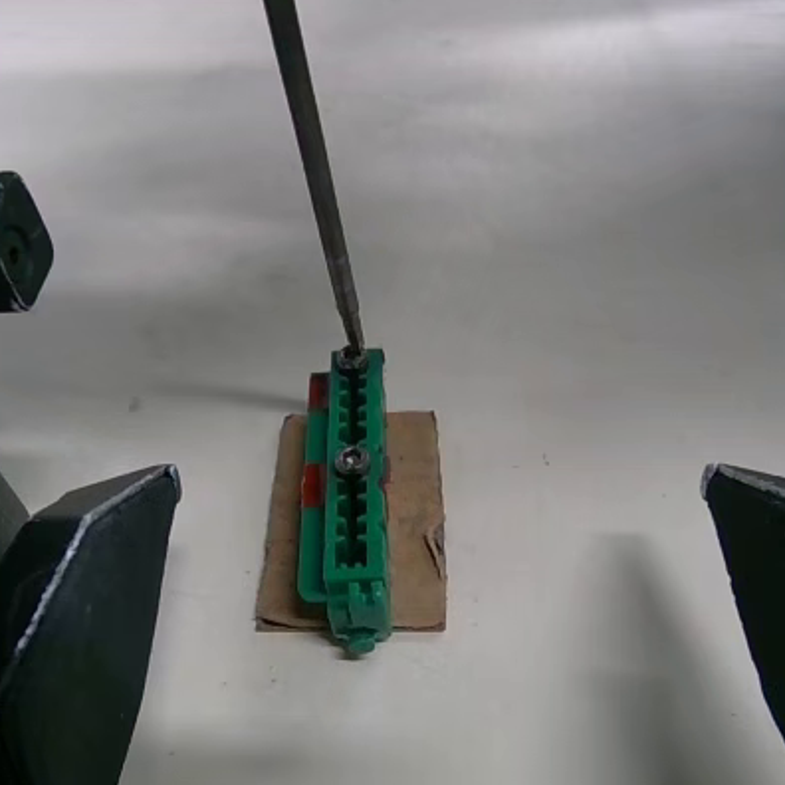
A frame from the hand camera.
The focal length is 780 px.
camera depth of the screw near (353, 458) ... 111 millimetres.
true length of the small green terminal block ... 46 millimetres.
